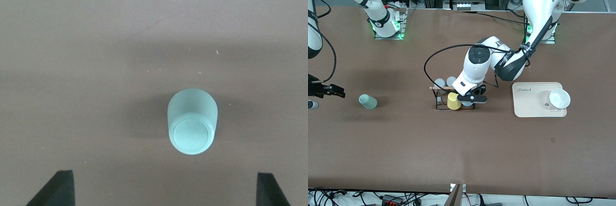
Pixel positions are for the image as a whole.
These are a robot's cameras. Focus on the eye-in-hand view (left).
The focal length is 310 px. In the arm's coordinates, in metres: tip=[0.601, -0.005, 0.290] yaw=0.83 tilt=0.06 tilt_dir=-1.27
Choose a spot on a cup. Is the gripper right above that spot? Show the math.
Cup: pixel (191, 119)
Going straight down, the gripper lands at: (186, 73)
Gap right in the picture ≈ 0.009 m
Gap up in the picture ≈ -0.041 m
Picture right, in the arm's axes = (cos(yaw), sin(yaw)) = (cos(0.83), sin(0.83)) = (0.675, 0.738)
Picture up, in the arm's axes = (-sin(yaw), cos(yaw)) = (-0.738, 0.675)
Move = gap right * picture right + gap up * picture up = 0.009 * (0.675, 0.738) + (-0.041) * (-0.738, 0.675) = (0.036, -0.021) m
Target = tip + move = (0.601, -0.005) + (0.036, -0.021) = (0.637, -0.026) m
Distance to move = sqrt(0.036^2 + (-0.021)^2) = 0.042 m
Lined up (within 0.02 m)? 0.042 >= 0.02, so no
